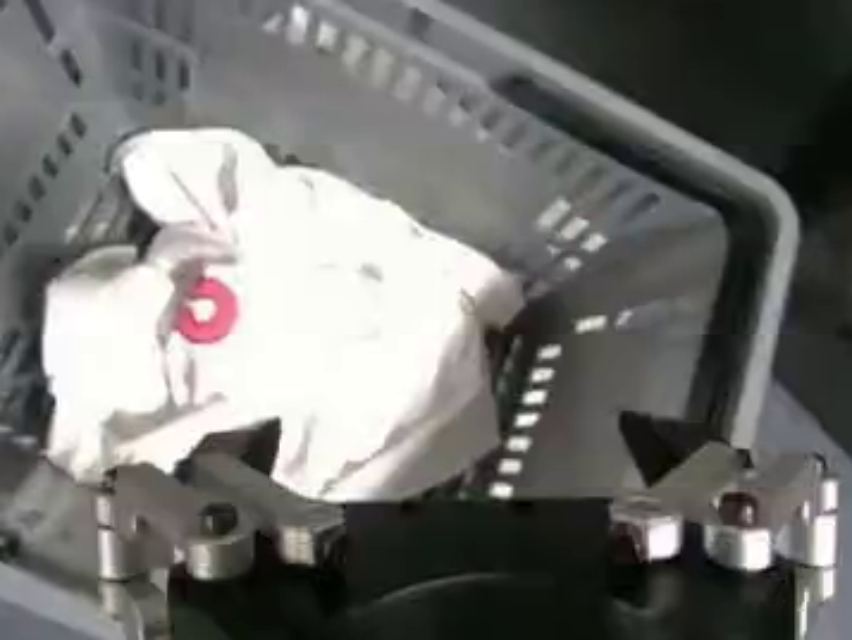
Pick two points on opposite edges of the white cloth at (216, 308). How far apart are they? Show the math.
True span ≈ 28.4 cm
Endpoints: (47, 294), (487, 332)
Span in the image = sqrt((487 - 47)^2 + (332 - 294)^2) = 442 px
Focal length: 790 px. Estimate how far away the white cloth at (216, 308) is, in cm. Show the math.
Distance from the camera = focal length * true span / span in the image = 790 * 28.4 / 442 = 50.8 cm
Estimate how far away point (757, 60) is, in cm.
69.5
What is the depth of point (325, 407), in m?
0.51
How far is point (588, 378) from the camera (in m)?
0.47
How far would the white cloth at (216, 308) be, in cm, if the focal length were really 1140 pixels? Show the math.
Distance from the camera = focal length * true span / span in the image = 1140 * 28.4 / 442 = 73.2 cm
